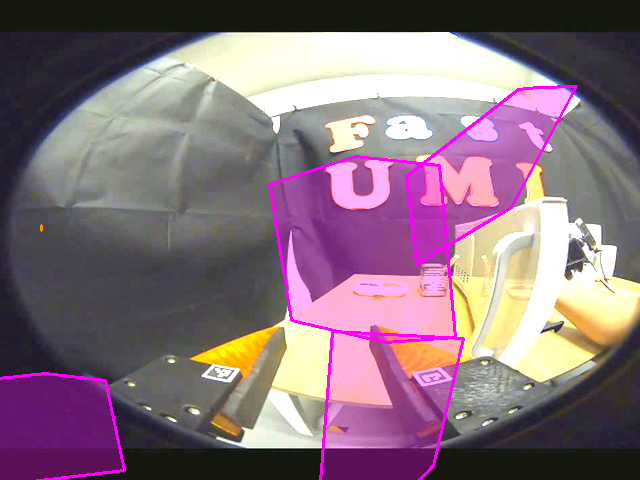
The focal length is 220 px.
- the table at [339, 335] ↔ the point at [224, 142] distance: 0.962 m
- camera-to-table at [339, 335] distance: 0.360 m
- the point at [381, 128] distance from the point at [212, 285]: 1.153 m
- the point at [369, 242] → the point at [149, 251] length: 0.934 m
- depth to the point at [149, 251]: 0.516 m
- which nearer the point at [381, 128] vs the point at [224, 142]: the point at [224, 142]
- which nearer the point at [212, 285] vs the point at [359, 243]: the point at [212, 285]
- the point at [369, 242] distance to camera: 1.050 m
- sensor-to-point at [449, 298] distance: 0.520 m
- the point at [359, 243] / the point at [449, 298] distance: 0.603 m
